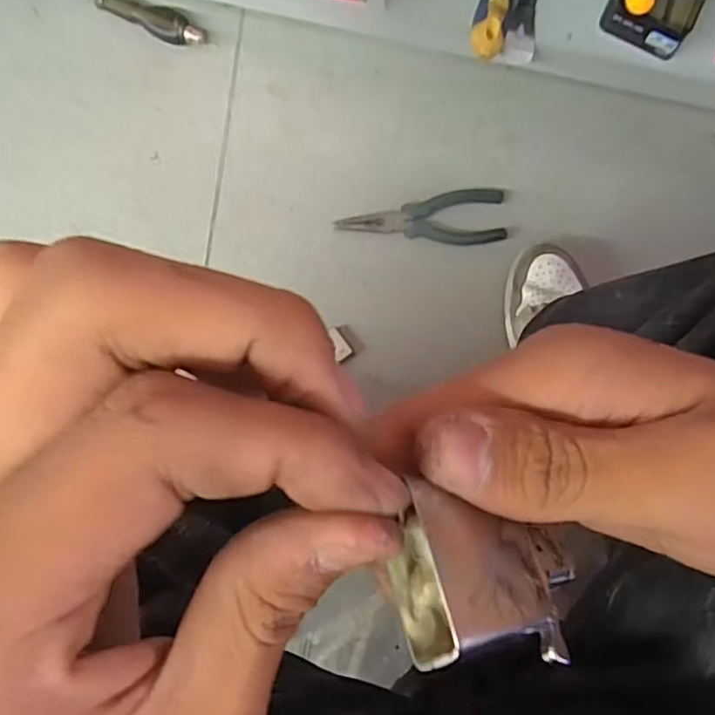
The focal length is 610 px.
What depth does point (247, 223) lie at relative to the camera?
76.6 centimetres

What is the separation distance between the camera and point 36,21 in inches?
31.63

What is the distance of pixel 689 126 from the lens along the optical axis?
2.341 feet

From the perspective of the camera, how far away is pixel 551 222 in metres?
0.722

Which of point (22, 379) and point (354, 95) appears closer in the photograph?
point (22, 379)

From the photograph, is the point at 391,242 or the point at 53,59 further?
the point at 53,59

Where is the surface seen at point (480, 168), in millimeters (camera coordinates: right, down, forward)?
(155, -224, 745)

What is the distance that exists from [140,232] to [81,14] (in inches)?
9.62

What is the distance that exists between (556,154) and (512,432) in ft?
2.308

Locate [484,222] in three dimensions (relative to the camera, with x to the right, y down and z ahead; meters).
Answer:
(0.153, -0.155, 0.714)

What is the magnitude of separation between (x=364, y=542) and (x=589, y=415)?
0.182ft

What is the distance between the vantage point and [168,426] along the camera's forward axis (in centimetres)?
9.3

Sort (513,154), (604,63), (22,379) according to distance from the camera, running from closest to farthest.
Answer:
(22,379)
(604,63)
(513,154)

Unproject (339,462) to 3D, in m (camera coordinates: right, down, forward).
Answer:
(-0.002, 0.017, 0.099)

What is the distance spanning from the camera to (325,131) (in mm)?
763

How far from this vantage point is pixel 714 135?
70.6cm

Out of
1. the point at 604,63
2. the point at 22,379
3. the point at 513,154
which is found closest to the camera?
the point at 22,379

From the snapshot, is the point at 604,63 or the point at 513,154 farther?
the point at 513,154

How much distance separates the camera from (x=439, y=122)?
29.45 inches

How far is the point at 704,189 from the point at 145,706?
797 mm

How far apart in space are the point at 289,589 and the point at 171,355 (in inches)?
1.77

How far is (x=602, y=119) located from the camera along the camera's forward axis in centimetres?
73.6

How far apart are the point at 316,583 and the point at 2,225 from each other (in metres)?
0.807
